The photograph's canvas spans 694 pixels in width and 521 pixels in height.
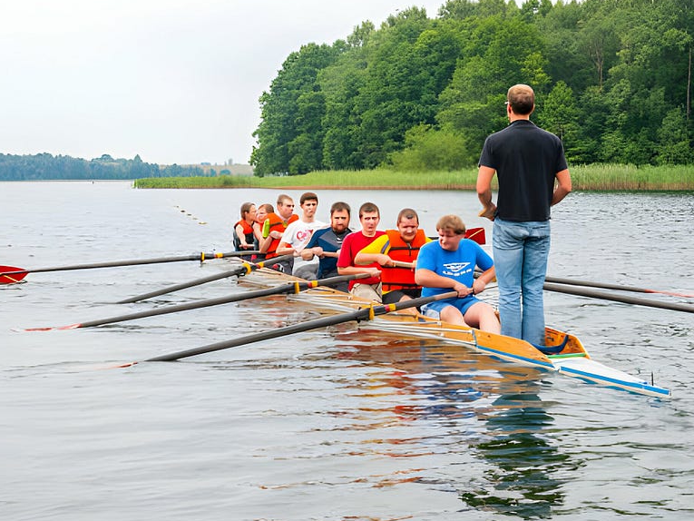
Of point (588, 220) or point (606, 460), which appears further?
point (588, 220)

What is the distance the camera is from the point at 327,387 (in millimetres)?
9131

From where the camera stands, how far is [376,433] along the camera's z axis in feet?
24.0

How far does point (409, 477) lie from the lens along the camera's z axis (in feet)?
20.3

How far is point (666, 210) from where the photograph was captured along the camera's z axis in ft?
131

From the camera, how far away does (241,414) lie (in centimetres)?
800

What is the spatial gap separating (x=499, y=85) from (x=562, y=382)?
2801 inches

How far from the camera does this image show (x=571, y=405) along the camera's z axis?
809 cm

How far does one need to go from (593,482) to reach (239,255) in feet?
40.7

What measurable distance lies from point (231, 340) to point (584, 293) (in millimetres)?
3579

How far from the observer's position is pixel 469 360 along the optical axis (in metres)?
10.1

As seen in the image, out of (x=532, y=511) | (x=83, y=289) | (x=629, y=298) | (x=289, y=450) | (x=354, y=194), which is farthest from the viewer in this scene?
(x=354, y=194)

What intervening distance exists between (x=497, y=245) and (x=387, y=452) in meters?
2.44

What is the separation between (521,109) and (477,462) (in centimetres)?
310

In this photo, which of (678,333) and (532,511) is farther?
(678,333)

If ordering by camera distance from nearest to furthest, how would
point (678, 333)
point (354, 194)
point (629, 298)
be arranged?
point (629, 298), point (678, 333), point (354, 194)

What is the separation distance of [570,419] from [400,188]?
213 ft

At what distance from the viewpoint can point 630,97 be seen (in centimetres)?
7413

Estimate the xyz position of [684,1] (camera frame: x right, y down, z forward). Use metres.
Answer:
(24.86, -19.08, 73.19)

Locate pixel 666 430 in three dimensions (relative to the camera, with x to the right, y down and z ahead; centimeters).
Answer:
(232, 123, 718)

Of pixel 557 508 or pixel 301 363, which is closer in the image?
pixel 557 508

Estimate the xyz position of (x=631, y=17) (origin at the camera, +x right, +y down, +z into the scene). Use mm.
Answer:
(22195, -18914, 77321)

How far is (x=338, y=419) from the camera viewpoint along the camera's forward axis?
25.6 ft
